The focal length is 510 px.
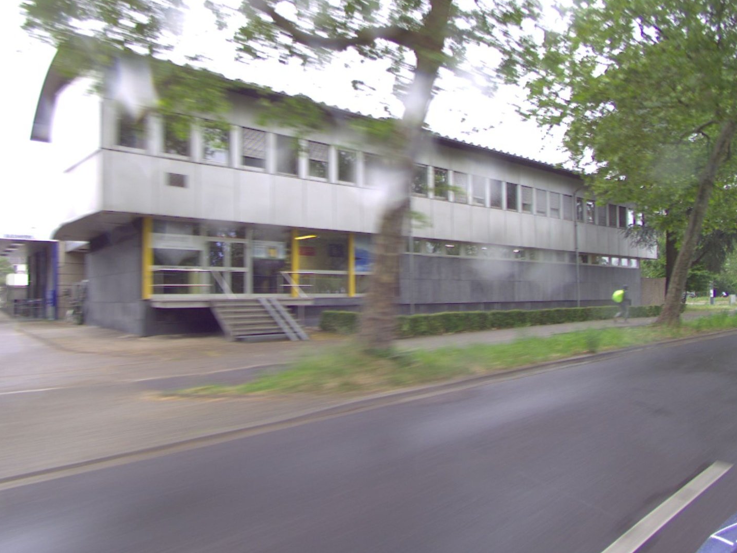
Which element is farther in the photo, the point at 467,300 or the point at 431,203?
the point at 467,300

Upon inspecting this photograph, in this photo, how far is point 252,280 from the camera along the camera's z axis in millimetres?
20004

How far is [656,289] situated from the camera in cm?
4304

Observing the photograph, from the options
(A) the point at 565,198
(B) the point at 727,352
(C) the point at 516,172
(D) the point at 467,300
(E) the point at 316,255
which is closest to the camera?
(B) the point at 727,352

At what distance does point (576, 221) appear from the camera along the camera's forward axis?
34161 millimetres

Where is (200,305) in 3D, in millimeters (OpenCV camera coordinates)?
(-5579, 904, 16522)

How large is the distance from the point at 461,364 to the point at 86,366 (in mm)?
7681

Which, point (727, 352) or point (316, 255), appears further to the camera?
point (316, 255)

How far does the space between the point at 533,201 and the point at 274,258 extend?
17.5m

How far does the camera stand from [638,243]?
34.3 m

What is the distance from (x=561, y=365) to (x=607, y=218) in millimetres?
29998

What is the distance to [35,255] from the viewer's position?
34.3 m

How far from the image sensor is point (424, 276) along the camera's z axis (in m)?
25.4

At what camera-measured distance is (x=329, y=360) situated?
328 inches

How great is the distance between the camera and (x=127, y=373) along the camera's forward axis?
30.6 ft

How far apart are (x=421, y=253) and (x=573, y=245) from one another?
13274mm

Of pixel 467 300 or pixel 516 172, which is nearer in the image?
pixel 467 300

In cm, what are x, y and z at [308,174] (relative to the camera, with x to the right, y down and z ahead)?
(-242, -391, 2051)

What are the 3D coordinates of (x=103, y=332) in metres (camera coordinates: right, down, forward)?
(-9.52, 1.95, 17.56)

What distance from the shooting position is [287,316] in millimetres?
17373

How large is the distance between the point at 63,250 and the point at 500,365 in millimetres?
27341

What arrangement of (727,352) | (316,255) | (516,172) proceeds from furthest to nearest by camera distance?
(516,172) > (316,255) > (727,352)

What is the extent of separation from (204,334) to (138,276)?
296cm
